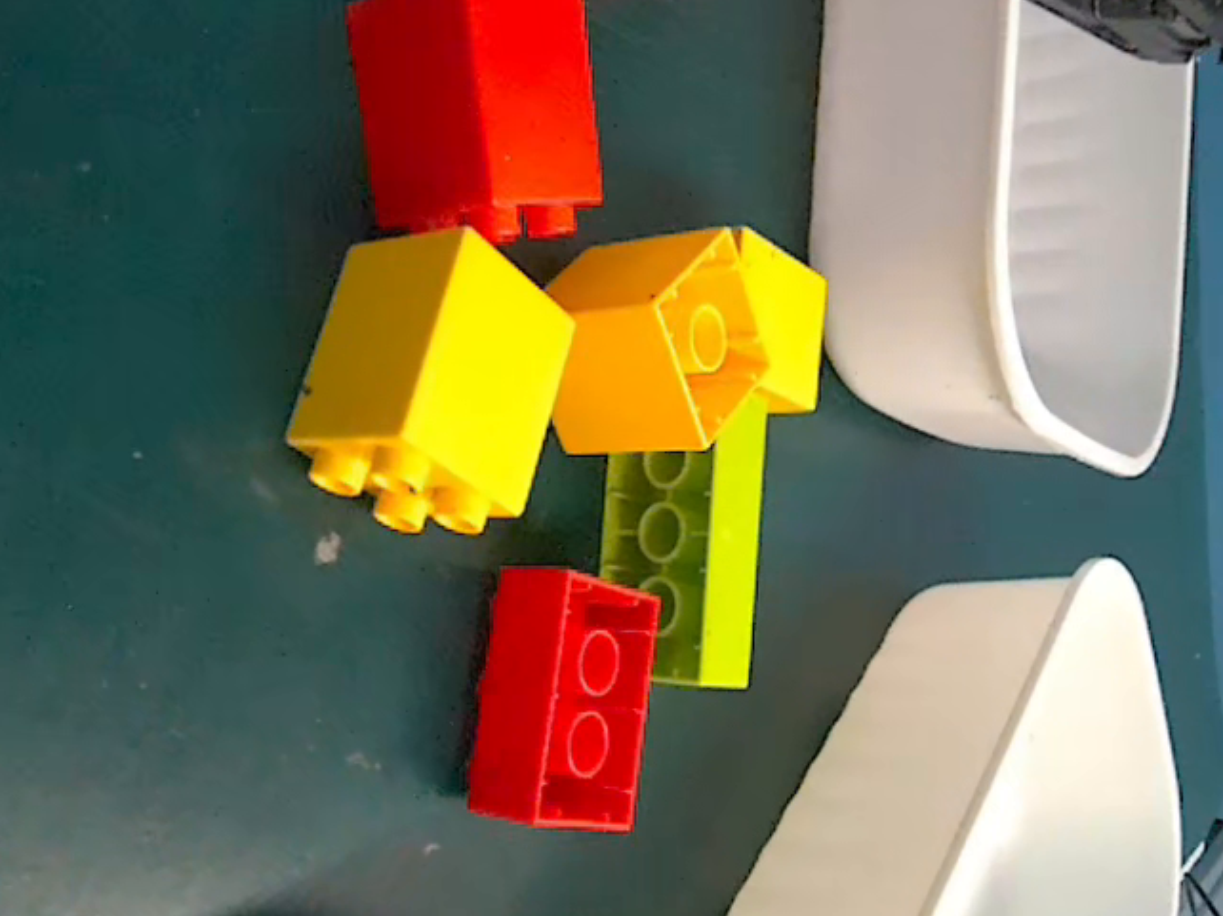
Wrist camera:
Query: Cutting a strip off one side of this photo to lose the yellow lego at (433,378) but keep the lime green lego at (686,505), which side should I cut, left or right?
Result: Left.
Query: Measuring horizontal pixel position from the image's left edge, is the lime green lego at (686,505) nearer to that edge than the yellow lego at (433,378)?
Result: No.
